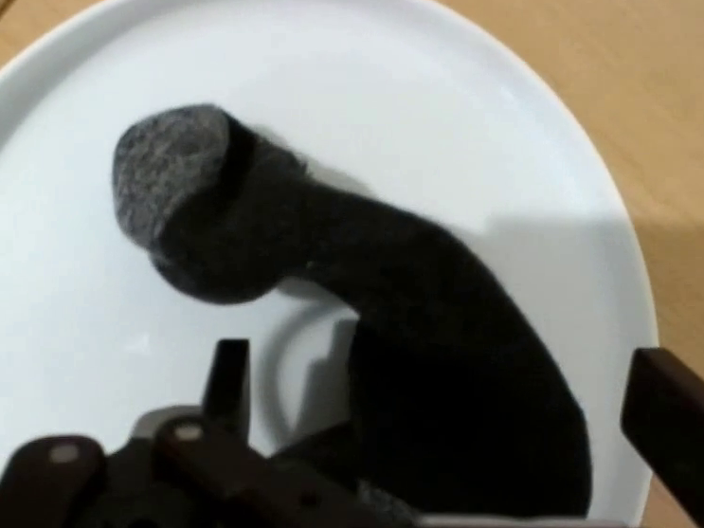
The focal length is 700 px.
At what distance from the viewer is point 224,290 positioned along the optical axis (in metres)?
0.15

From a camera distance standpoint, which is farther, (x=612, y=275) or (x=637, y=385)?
(x=612, y=275)

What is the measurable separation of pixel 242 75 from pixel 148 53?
0.03m

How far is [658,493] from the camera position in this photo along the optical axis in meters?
0.29

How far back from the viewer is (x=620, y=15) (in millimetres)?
300

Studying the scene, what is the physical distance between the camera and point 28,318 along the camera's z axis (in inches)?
7.54

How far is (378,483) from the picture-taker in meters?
0.19

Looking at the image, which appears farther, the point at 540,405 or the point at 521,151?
the point at 521,151

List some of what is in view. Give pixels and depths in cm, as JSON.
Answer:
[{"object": "sock", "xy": [430, 287], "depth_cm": 16.4}]

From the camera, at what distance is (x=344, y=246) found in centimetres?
15.4

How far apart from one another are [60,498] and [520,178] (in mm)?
209

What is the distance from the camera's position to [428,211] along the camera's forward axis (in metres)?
0.25

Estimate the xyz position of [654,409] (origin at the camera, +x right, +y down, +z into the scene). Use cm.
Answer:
(6.4, 3.1, 15.1)

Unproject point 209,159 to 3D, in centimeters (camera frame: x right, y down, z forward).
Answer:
(-3.2, -2.4, 15.7)

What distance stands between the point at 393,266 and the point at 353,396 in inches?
2.29

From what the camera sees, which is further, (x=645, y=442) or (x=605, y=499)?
(x=605, y=499)

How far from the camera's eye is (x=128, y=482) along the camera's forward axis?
0.11 meters

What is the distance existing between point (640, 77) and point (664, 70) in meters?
0.01
